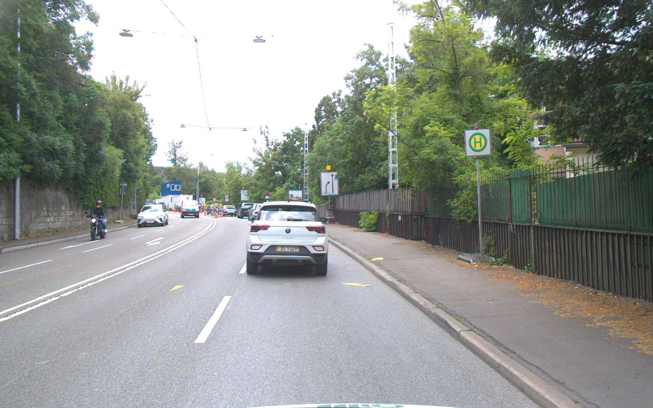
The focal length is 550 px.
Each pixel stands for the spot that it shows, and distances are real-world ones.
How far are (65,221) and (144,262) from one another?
57.5 feet

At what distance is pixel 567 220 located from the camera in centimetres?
953

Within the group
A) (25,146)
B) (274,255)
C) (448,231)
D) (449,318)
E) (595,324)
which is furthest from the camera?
(25,146)

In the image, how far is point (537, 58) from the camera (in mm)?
7990

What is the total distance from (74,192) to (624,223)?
29180 mm

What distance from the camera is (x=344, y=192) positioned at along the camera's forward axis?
40.3 m

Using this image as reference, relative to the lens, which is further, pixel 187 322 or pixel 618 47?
pixel 187 322

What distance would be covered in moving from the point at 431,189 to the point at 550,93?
431 inches

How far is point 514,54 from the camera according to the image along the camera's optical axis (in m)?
8.22

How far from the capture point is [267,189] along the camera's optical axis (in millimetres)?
77877

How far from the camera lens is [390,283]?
430 inches

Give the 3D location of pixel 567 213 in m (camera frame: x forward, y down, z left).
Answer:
(9.44, 0.21, -4.06)

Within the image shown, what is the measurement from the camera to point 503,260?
470 inches

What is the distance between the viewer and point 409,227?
826 inches

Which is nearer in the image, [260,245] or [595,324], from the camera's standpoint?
[595,324]

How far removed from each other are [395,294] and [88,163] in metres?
26.3

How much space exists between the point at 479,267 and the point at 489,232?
1138mm

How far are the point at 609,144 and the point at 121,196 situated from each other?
4201cm

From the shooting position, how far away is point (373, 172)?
32782 mm

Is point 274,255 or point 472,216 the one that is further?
point 472,216

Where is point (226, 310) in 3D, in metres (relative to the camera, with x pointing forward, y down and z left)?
(7.85, 1.50, 1.51)

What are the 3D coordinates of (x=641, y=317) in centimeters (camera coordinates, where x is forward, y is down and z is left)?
(651, 132, -368)

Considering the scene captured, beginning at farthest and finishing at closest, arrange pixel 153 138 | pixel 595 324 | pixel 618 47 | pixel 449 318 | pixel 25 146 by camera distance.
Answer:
1. pixel 153 138
2. pixel 25 146
3. pixel 449 318
4. pixel 595 324
5. pixel 618 47
